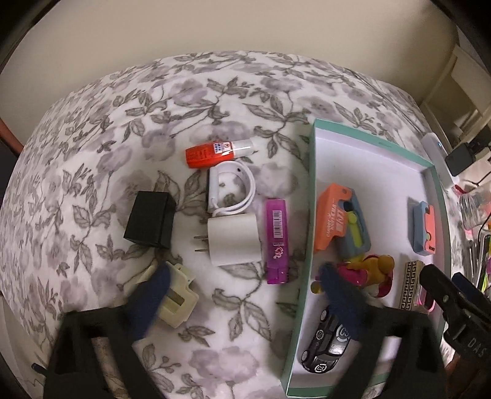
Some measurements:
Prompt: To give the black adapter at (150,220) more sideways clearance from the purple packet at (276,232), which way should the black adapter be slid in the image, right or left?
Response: left

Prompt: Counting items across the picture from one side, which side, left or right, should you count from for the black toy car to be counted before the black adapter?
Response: right

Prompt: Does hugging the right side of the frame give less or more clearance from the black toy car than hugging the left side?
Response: less

